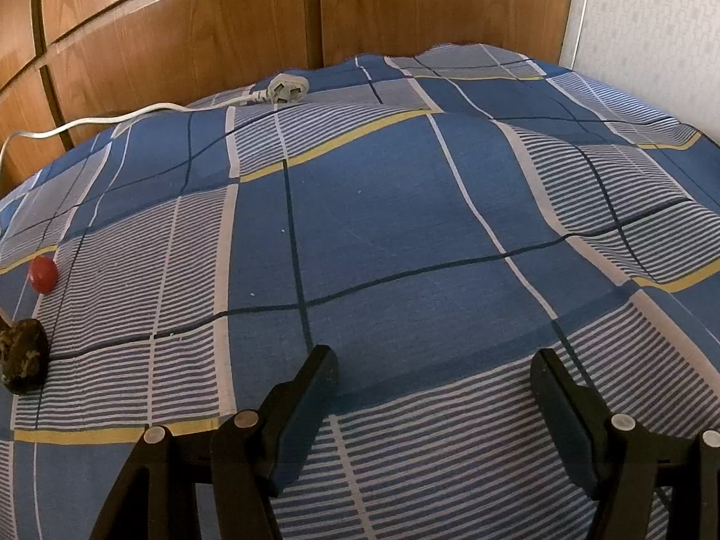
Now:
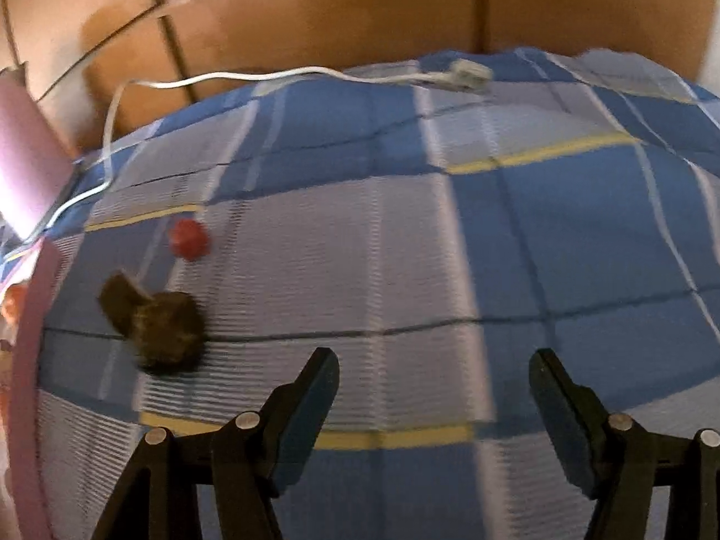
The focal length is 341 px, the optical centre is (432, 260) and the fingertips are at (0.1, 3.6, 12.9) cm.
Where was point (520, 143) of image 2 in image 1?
[311, 139]
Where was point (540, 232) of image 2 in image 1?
[313, 221]
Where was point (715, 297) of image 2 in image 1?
[536, 258]
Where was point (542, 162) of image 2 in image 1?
[329, 153]
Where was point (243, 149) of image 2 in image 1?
[94, 189]
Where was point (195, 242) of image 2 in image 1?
[48, 276]
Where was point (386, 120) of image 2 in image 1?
[202, 142]
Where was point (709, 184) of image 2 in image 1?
[523, 140]
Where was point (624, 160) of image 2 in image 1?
[416, 132]
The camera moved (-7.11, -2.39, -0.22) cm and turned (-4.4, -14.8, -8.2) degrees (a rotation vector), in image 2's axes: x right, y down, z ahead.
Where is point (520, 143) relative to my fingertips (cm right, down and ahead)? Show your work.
In image 1: (311, 139)
Lens distortion: too large to triangulate
Depth by eye ≈ 20.8 cm
Right of the camera ≈ 5.8 cm
Down from the camera ≈ -7.7 cm
From the fingertips = (right, down, depth) − fingertips = (5.8, -7.7, 20.8) − (0.1, 3.6, 12.9) = (5.7, -11.3, 7.9) cm
Is that point where the fingertips would close? no
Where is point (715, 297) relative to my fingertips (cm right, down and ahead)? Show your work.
In image 1: (536, 258)
Lens distortion: too large to triangulate
Depth by eye ≈ 14.4 cm
Right of the camera ≈ 16.2 cm
Down from the camera ≈ 2.1 cm
From the fingertips = (right, down, depth) − fingertips = (16.2, 2.1, 14.4) − (0.1, 3.6, 12.9) = (16.1, -1.5, 1.5) cm
Is that point where the fingertips would close? no
